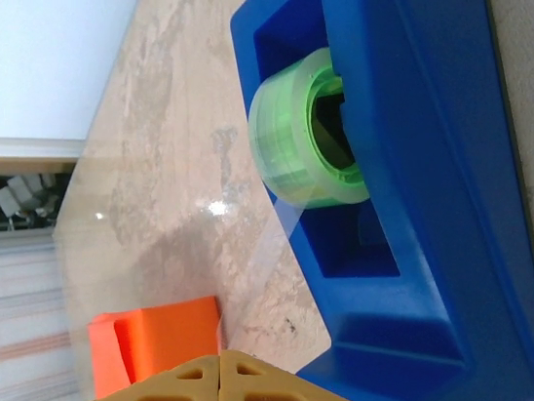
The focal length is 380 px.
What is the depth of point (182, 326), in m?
0.274
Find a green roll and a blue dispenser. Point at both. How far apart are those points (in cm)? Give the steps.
Green roll: pixel (300, 136), depth ≈ 10.2 cm
Blue dispenser: pixel (437, 244), depth ≈ 10.1 cm
Offset in the image plane ≈ 4.6 cm
Depth offset = 10.2 - 10.1 = 0.1 cm
Straight-line distance = √(offset in the image plane² + depth offset²) = √(4.6² + 0.1²) = 4.6 cm
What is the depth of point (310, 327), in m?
0.216
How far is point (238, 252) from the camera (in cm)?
26.9
